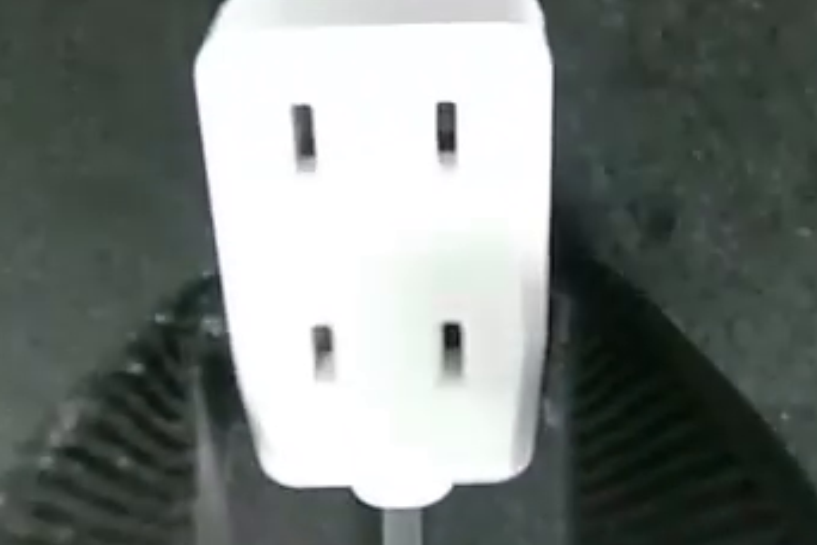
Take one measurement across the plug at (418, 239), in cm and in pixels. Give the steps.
Physical size ≈ 3.2 cm
Edges: (216, 239), (548, 239)
Apparent size = 548 - 216 = 332 px
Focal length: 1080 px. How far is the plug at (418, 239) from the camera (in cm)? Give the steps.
Depth = focal length × physical size / apparent size = 1080 × 3.2 / 332 = 10.4 cm
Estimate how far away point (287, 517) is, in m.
0.152
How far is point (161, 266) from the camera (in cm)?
13.7
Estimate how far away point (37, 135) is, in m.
0.133
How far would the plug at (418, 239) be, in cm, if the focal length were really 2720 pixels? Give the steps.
Depth = focal length × physical size / apparent size = 2720 × 3.2 / 332 = 26.2 cm
